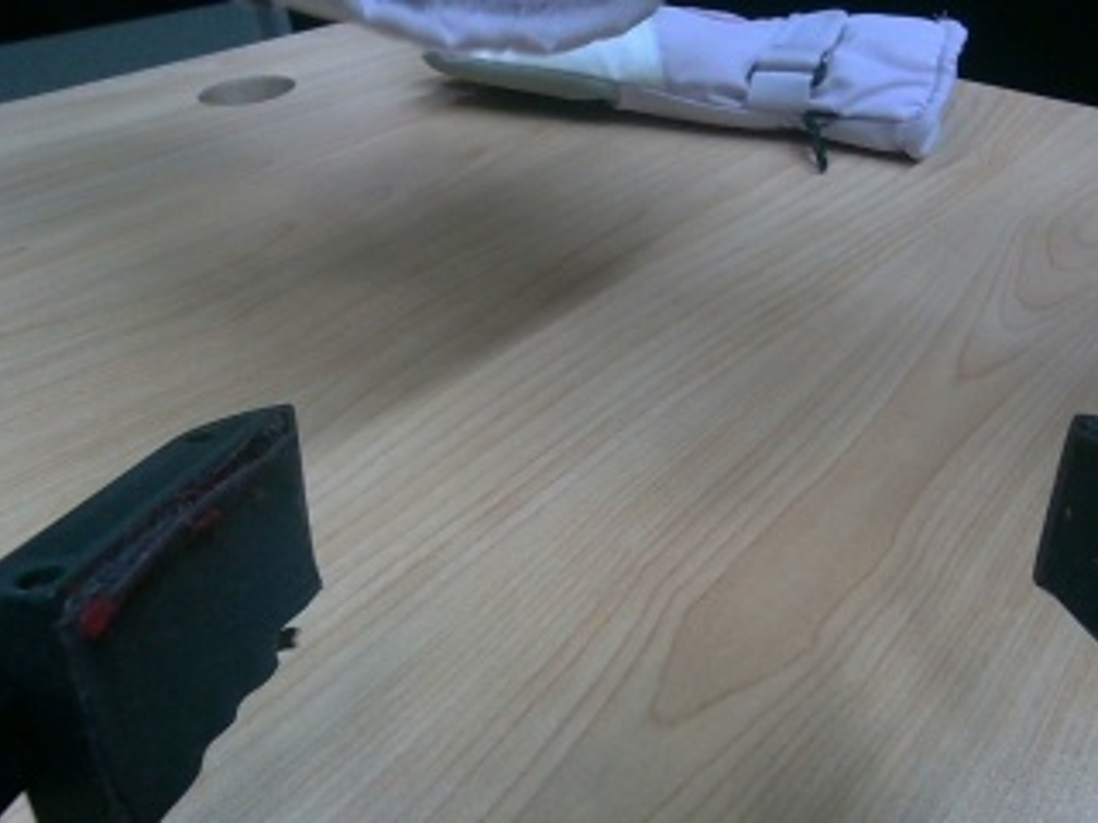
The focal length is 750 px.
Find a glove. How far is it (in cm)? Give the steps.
Position in the image: (838, 77)
Endpoints: (484, 83), (948, 93)
Size in the image = sqrt((948 - 484)^2 + (93 - 83)^2) = 464 px
True size: about 20.4 cm
Depth = focal length * true size / size in the image = 750 * 20.4 / 464 = 33.0 cm
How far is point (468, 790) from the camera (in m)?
0.122
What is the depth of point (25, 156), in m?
0.340
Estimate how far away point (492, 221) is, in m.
0.278
